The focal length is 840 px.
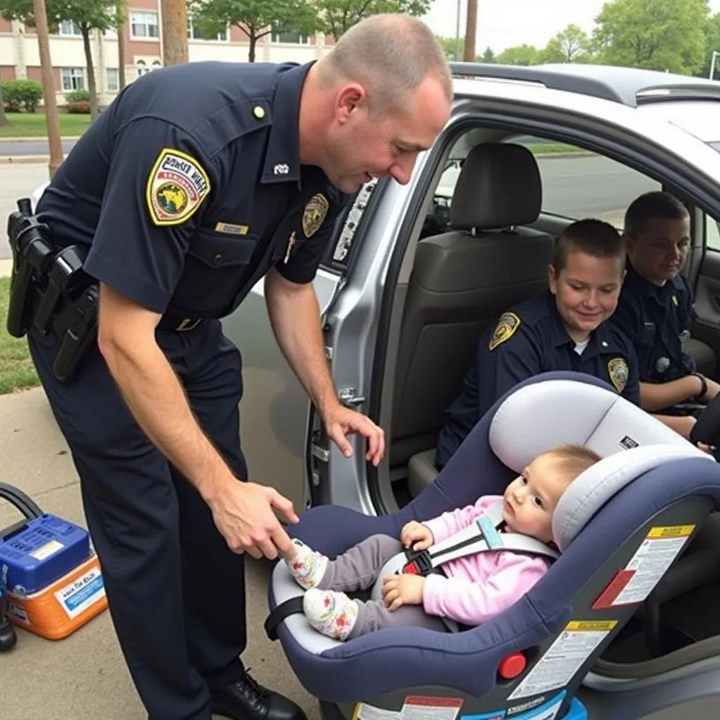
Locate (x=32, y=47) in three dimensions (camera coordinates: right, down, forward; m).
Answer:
(-16.50, -15.75, 42.50)

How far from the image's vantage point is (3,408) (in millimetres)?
4289

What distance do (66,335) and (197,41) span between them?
43249 millimetres

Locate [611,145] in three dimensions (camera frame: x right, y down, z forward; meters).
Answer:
(0.54, -0.46, 1.81)

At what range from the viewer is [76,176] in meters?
1.81

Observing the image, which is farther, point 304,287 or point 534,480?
point 304,287

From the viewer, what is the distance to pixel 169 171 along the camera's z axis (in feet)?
4.95

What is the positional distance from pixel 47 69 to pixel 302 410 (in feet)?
30.4

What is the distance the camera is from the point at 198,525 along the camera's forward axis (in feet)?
7.20

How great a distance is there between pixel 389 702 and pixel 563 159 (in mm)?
2611

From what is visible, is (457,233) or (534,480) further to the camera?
(457,233)

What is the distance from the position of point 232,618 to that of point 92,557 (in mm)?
656

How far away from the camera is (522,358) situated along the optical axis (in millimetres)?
2385

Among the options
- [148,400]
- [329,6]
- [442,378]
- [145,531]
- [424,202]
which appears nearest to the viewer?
[148,400]

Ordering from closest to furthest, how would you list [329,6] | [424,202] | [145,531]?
1. [145,531]
2. [424,202]
3. [329,6]

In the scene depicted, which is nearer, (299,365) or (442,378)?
(299,365)

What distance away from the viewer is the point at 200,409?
6.99 ft

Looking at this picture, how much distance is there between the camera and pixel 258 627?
105 inches

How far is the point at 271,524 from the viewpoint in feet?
5.16

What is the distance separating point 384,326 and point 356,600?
0.77m

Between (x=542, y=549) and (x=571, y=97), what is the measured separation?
1.00m

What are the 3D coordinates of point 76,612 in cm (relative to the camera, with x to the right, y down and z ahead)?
(-87, 78, 260)

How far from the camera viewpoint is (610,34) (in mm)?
41844
